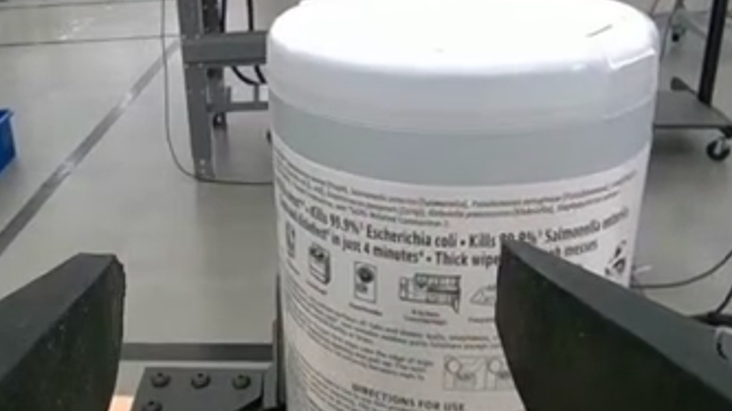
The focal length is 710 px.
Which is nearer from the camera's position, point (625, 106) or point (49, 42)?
point (625, 106)

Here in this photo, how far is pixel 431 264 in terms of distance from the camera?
183 mm

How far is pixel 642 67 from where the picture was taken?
17.7 cm

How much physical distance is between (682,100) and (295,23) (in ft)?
9.219

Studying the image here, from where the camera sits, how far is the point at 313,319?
0.208 metres

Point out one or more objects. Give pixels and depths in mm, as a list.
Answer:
- large white bottle [464,245]: 180 mm

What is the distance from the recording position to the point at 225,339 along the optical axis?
1.719m

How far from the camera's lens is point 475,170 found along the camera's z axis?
0.172 metres

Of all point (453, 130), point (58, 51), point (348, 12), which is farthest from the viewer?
point (58, 51)

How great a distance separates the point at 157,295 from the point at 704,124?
1.873 m

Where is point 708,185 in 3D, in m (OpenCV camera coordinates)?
(1.040, -0.071, 2.417)

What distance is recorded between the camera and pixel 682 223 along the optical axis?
2.199m

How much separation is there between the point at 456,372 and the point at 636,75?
8.6 centimetres

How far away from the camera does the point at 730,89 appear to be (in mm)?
3213

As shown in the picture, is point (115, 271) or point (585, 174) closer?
point (115, 271)

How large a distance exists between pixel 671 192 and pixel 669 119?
0.329 m

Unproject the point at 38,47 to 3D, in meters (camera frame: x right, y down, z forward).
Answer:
(-1.923, -0.925, 3.873)

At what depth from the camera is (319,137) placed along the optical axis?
181 millimetres
